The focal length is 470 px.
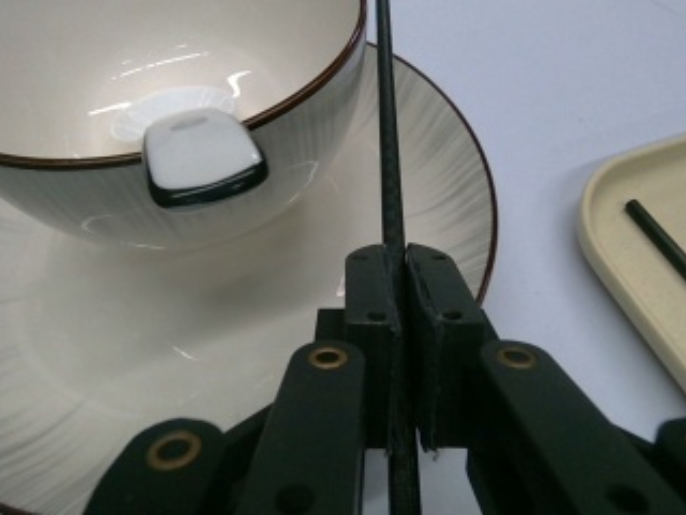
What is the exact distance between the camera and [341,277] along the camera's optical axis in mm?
155

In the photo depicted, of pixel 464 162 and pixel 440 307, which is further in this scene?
pixel 464 162

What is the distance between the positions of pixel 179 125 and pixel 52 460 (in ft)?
0.300

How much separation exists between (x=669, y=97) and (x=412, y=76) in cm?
12.3

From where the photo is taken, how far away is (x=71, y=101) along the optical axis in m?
0.151

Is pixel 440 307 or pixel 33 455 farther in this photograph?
pixel 33 455

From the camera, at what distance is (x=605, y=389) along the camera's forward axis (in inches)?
5.39

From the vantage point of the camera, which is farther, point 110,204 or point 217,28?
point 217,28

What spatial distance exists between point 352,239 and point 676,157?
128 millimetres

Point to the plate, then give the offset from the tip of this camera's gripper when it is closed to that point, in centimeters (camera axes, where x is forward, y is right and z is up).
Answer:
[24,346], offset (2.8, -10.7, -1.9)

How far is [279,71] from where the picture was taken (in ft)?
0.534

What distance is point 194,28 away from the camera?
16.2 centimetres

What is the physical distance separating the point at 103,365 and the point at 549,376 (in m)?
0.127

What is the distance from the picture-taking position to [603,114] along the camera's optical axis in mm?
198

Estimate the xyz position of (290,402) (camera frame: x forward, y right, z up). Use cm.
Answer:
(6.1, -0.7, -1.9)

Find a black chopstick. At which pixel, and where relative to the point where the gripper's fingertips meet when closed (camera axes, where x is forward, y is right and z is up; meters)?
(391, 162), offset (0.007, 0.002, 0.032)

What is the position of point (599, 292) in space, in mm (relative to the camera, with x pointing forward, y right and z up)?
(154, 86, -12)

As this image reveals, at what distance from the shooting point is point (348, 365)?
0.067 meters

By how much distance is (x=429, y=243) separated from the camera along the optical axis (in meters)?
0.152
